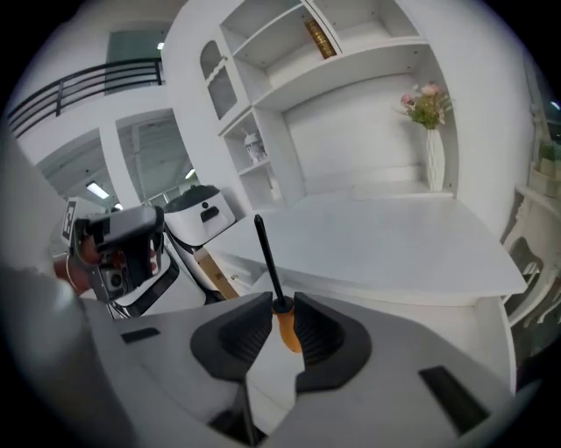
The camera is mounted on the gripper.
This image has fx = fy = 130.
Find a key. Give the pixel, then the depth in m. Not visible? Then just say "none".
none
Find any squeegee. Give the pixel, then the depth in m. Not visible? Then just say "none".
none
